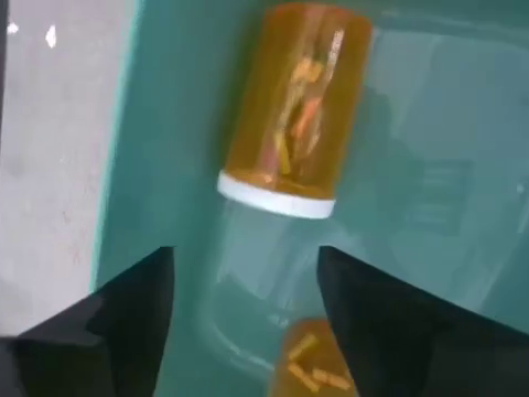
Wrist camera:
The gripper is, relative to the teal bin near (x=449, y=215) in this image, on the left.
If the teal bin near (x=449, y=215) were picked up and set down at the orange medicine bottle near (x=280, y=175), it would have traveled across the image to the left.
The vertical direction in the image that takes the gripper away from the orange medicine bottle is down.
